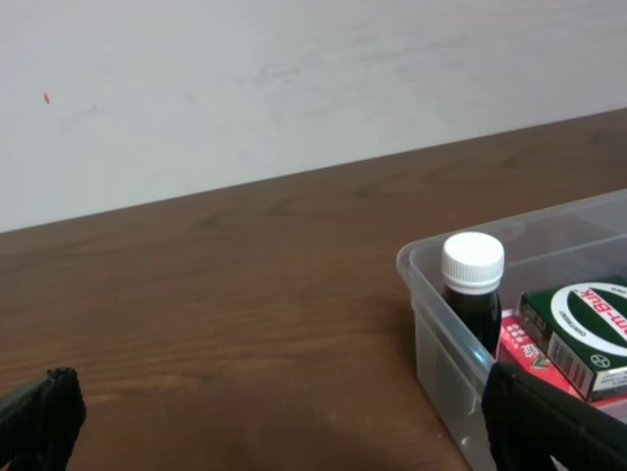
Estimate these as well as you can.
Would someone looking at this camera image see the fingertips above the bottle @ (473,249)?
No.

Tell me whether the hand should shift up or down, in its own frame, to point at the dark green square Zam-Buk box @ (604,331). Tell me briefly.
It's down.

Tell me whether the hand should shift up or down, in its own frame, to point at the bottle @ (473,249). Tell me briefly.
Move down.

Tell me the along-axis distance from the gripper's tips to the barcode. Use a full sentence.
The remaining forward travel before the fingers are even with the barcode is 10.1 centimetres.

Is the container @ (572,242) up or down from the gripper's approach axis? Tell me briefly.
You'd move down.

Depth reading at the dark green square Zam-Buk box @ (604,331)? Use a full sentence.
The photo places the dark green square Zam-Buk box at a depth of 22.1 centimetres.

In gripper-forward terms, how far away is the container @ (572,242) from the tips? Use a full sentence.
Measured along the approach axis, the fingertips are short of the container by 17.5 centimetres.

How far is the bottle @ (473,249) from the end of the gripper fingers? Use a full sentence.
From the fingertips, the distance to the bottle comes to 16.1 centimetres.

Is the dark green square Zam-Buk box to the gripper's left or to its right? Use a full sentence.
Measured against the claw, the dark green square Zam-Buk box lies right.

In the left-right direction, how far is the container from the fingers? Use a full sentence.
The side-to-side move that centers the gripper on the container is 19.7 centimetres right.

